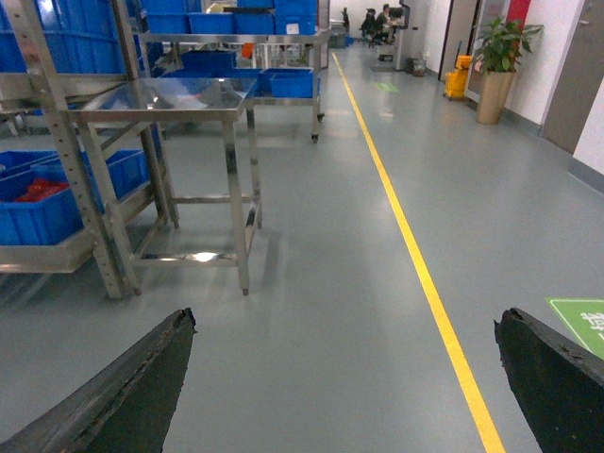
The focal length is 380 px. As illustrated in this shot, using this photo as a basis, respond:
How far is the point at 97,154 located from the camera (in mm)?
1295

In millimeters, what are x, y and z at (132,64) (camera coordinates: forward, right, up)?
(1693, -790, 764)

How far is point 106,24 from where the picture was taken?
161.0cm

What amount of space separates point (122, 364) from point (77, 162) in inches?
56.14

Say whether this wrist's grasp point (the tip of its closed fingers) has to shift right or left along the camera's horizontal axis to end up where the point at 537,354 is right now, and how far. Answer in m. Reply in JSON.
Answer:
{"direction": "right", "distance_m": 0.043}

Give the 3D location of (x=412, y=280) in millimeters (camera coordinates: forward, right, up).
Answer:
(1742, 479, -214)

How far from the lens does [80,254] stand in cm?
138.0

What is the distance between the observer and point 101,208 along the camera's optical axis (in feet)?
4.748

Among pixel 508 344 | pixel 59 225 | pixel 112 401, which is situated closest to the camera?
pixel 112 401

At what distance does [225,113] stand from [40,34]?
550mm

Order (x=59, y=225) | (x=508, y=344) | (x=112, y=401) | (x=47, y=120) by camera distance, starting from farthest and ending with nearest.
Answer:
(x=59, y=225) > (x=47, y=120) > (x=508, y=344) > (x=112, y=401)

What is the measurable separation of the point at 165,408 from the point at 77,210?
63.82 inches

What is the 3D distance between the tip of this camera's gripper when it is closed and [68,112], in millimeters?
1403

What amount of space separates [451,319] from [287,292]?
0.688 m

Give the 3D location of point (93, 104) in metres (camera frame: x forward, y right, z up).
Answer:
(1.274, -0.725, 0.440)

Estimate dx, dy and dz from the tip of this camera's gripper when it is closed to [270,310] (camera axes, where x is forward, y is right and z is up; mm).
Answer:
(1456, -166, -288)

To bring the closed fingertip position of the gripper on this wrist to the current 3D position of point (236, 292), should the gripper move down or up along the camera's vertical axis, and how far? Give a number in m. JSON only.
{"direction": "down", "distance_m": 0.229}

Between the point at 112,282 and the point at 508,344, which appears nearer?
the point at 508,344

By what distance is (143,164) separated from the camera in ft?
6.835

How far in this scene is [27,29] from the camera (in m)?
1.050

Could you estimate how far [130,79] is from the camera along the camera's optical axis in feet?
5.621

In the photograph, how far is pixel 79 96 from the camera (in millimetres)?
1318

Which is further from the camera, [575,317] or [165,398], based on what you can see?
[575,317]

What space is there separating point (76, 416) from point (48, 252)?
1.493m

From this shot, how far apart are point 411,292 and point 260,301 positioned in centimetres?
65.9

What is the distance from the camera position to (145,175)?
2.118 m

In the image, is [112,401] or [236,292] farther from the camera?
[236,292]
